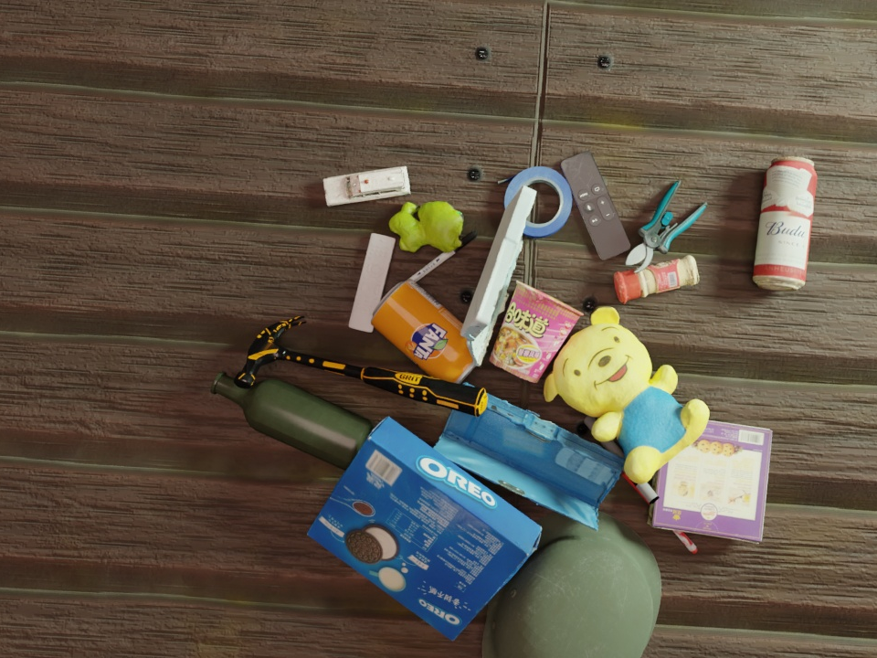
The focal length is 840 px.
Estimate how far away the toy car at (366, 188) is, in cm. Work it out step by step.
Edges: (324, 192), (409, 179)
Physical size across the view ≈ 11.4 cm
Size in pixels = √((409 − 324)² + (192 − 179)²) = 86 px
Distance from the camera = focal length × physical size / size in pixels = 840 × 11.4 / 86 = 111.3 cm
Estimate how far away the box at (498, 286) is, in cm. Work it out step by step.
Edges: (531, 187), (470, 356)
Physical size across the view ≈ 22.0 cm
Size in pixels = √((531 − 470)² + (356 − 187)²) = 180 px
Distance from the camera = focal length × physical size / size in pixels = 840 × 22.0 / 180 = 102.7 cm
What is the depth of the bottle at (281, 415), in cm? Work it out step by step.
Edges: (214, 380), (362, 445)
Physical size across the view ≈ 20.8 cm
Size in pixels = √((362 − 214)² + (445 − 380)²) = 162 px
Distance from the camera = focal length × physical size / size in pixels = 840 × 20.8 / 162 = 107.9 cm
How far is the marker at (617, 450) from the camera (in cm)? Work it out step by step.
Edges: (582, 420), (657, 498)
Physical size across the view ≈ 14.0 cm
Size in pixels = √((657 − 582)² + (498 − 420)²) = 108 px
Distance from the camera = focal length × physical size / size in pixels = 840 × 14.0 / 108 = 108.9 cm
